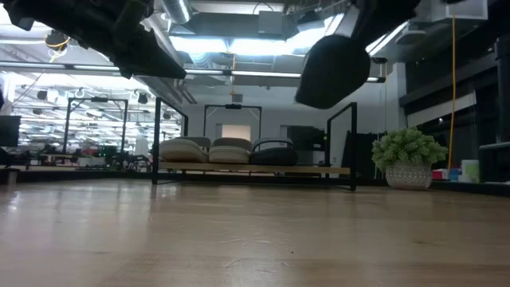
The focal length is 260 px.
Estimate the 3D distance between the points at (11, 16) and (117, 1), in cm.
12.3
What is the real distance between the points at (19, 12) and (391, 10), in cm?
45.8
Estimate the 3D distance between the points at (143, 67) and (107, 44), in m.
0.051
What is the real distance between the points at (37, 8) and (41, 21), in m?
0.018
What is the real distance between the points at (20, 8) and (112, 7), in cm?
10.4
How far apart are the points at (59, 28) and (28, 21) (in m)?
0.040
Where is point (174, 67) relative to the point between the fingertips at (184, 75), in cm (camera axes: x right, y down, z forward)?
-1.0, -0.8, -1.6
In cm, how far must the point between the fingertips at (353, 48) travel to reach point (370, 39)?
2.2
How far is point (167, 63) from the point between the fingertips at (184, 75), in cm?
3.2
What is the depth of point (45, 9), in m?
0.322
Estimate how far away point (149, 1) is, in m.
0.370
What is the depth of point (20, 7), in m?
0.319
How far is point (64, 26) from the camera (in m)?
0.336
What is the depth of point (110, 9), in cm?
34.7
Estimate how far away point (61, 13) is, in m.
0.327
